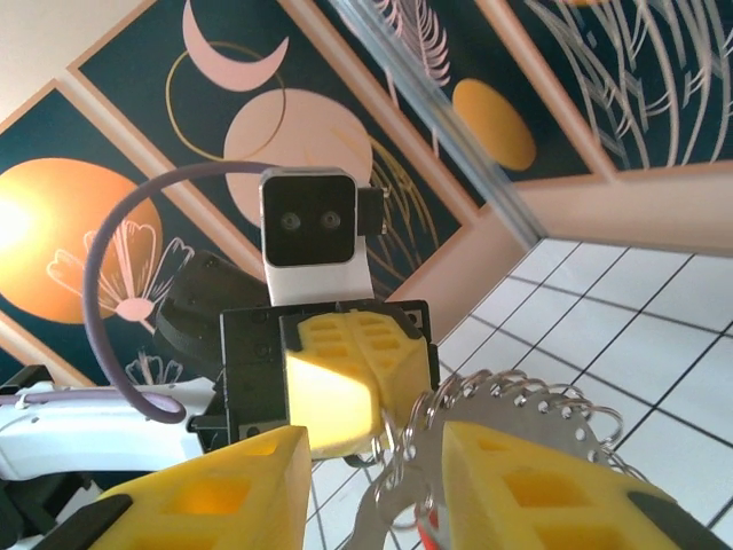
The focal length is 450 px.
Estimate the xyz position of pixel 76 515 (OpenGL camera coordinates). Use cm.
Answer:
(-3.9, -3.1, -6.0)

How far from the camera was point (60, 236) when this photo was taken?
703mm

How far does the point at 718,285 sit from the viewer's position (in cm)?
48.6

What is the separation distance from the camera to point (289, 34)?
0.740 meters

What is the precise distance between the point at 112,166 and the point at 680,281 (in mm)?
810

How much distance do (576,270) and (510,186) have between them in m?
0.222

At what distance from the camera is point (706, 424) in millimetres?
390

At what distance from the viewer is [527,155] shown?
72.0cm

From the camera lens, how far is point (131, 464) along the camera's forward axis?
1.078 ft

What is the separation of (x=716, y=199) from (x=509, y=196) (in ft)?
1.233

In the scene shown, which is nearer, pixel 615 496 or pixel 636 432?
pixel 615 496

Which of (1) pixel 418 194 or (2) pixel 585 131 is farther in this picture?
(1) pixel 418 194

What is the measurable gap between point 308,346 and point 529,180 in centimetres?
70.8

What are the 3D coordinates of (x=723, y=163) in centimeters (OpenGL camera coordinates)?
(36.2, 11.8, -45.4)

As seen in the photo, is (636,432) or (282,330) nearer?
(282,330)

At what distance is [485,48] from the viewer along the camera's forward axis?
607 mm

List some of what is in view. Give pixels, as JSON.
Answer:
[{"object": "keyring", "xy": [520, 395]}]

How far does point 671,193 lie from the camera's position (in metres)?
0.536
